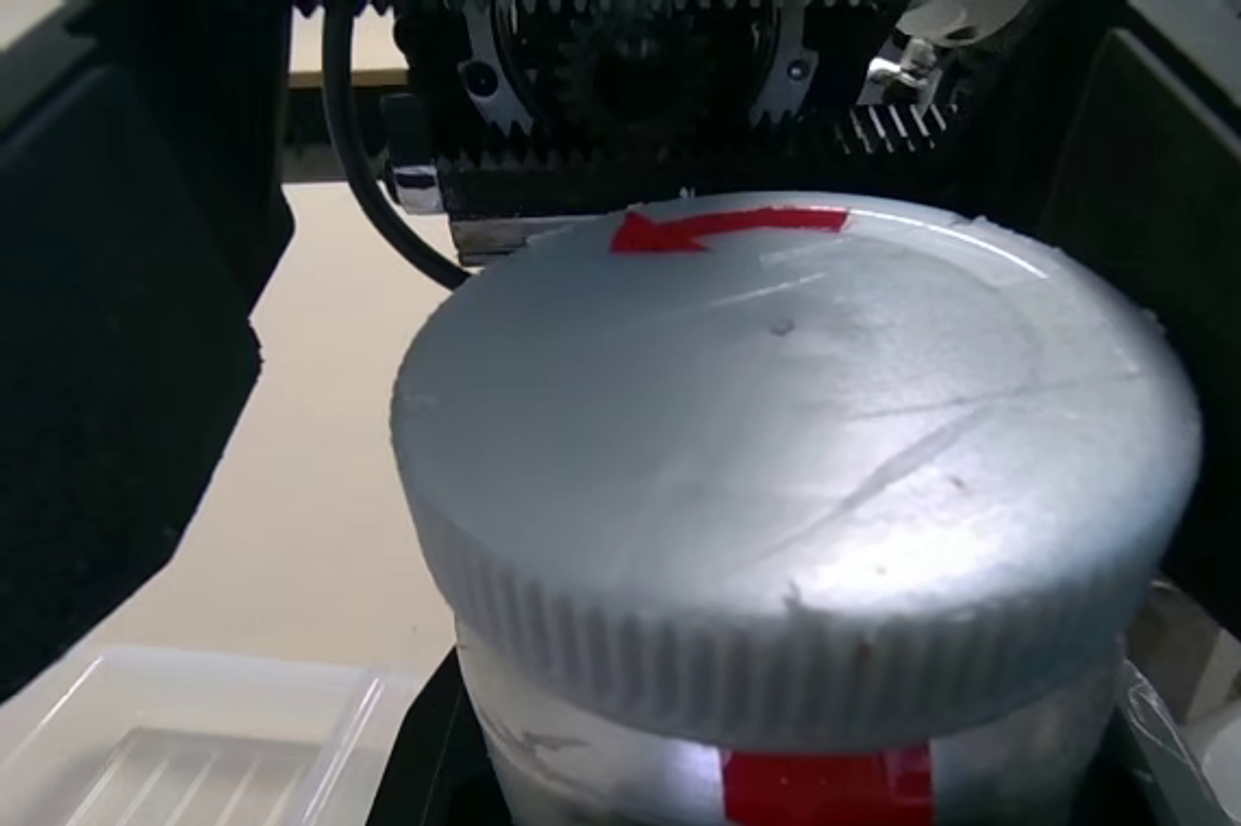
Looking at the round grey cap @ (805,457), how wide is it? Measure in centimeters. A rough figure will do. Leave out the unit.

5

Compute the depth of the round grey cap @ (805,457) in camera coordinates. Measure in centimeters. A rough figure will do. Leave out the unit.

6

